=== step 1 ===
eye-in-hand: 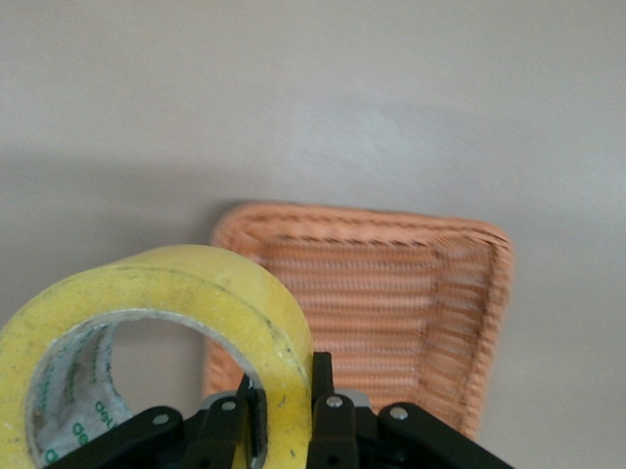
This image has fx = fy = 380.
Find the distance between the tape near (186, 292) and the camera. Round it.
11 centimeters.
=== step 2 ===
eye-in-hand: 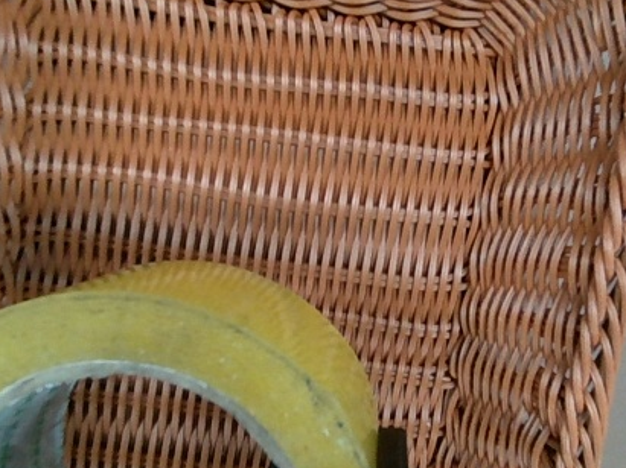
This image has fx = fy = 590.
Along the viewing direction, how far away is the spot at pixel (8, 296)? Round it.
23 centimeters.
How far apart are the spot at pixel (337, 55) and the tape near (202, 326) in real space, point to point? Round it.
14 centimeters.
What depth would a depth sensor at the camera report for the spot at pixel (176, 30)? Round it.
22 centimeters.
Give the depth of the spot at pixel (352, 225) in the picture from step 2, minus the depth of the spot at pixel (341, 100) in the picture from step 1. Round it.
-10 centimeters.
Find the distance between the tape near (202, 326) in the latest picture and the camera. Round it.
12 centimeters.
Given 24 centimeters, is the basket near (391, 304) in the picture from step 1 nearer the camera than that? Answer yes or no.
No.
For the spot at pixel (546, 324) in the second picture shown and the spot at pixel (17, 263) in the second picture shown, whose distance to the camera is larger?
The spot at pixel (17, 263) in the second picture shown.
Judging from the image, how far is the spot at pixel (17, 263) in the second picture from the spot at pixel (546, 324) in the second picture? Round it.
19 centimeters.
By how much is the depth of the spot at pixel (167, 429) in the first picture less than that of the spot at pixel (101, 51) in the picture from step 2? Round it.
12 centimeters.
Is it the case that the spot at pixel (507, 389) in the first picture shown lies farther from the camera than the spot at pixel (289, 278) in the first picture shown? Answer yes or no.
Yes.
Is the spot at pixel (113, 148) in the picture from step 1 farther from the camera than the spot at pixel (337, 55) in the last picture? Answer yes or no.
Yes.
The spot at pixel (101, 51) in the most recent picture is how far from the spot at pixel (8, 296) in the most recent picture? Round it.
10 centimeters.
